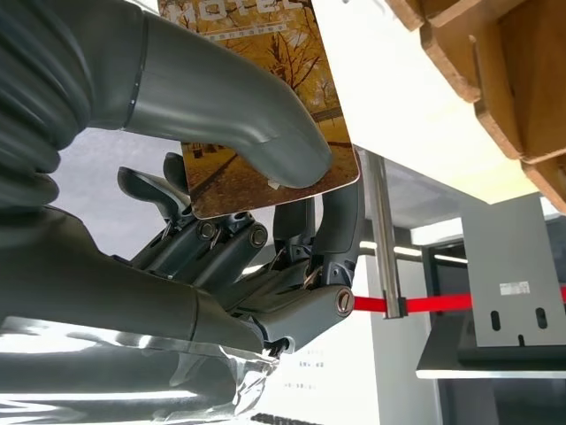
Question: Is pixel <510, 219> in excess of 48 cm from the lens?
Answer: yes

Question: How much further away from here is pixel <343, 71> than pixel <526, 84> in centimetres?
Answer: 11.9

Question: the camera and pixel <544, 271> less than 210 cm apart?
Answer: yes

Question: I'd like to know the distance between pixel <526, 84> and pixel <343, 71>. Measure in centimetres.
Answer: 13.1

Question: Is pixel <492, 317> located more distant from the camera compared to pixel <503, 33>?
Answer: yes

Question: How far off is pixel <530, 116> from whoever took this picture in centimetres?
Answer: 10.6

Question: Find the distance between pixel <503, 33> and pixel <510, 219>. Measure in centimetres.
Answer: 95.7

